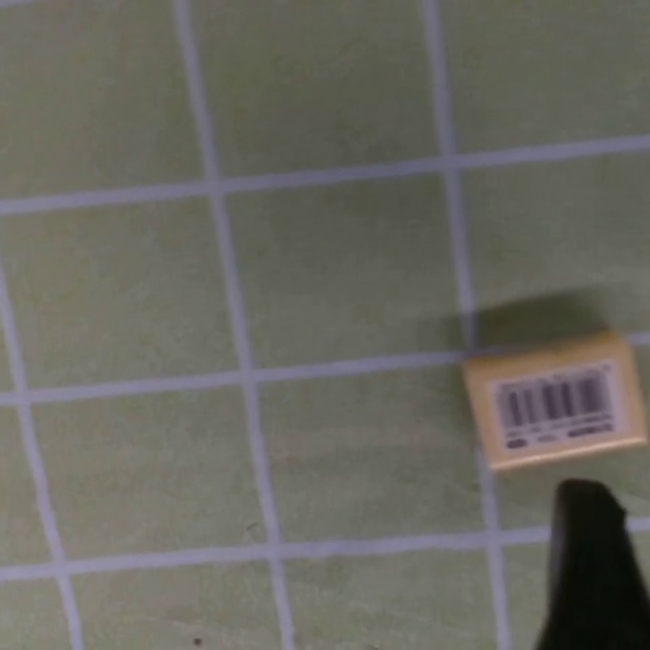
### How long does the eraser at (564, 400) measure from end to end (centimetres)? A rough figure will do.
~3 centimetres.

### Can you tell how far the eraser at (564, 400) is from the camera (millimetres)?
~167 millimetres.

